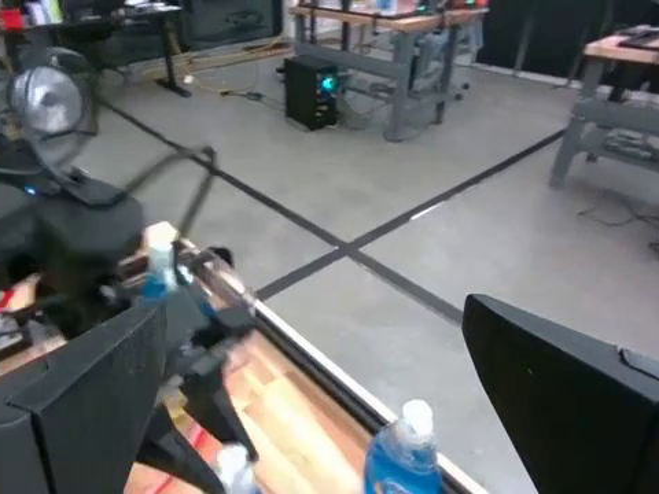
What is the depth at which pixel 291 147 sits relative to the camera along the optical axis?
334.7 centimetres

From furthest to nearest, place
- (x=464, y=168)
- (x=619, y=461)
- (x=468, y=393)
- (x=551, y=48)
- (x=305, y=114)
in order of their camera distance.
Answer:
(x=551, y=48), (x=305, y=114), (x=464, y=168), (x=468, y=393), (x=619, y=461)

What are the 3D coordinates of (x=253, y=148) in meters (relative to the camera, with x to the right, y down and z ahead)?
(-0.577, -0.736, 3.307)

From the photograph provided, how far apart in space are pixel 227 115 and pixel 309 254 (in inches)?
84.80

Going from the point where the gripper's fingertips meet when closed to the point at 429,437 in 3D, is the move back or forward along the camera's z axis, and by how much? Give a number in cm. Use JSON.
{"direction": "forward", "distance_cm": 26.6}

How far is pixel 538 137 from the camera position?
11.739 feet

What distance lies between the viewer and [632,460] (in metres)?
0.068

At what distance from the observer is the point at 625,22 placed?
2743mm

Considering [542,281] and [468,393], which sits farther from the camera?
[542,281]

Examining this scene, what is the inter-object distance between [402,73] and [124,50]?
3104 mm

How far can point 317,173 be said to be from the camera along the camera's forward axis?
9.890ft

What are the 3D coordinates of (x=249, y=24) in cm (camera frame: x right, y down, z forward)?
(-97.0, -268.1, 525.3)

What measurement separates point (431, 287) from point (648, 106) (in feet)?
5.057

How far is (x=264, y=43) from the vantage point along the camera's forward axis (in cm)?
540.4

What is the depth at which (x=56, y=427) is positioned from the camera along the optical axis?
0.057 metres

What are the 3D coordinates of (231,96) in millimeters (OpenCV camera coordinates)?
(-968, -1474, 4291)

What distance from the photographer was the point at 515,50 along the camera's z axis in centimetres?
485.8

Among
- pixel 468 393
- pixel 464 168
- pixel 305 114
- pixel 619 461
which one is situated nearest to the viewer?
pixel 619 461

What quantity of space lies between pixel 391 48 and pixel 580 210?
1738mm

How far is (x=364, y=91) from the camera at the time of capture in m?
3.567

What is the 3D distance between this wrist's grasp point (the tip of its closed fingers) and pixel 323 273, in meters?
2.032

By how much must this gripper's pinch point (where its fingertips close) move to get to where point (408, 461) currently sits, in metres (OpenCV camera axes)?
(0.067, 0.167, 0.283)

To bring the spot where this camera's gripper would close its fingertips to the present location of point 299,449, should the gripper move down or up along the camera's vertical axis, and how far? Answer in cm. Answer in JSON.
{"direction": "down", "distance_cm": 21.7}

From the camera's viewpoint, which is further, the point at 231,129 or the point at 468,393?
the point at 231,129

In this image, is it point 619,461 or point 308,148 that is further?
point 308,148

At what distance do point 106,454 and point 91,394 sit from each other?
0.52 inches

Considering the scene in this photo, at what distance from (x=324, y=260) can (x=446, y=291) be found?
23.23 inches
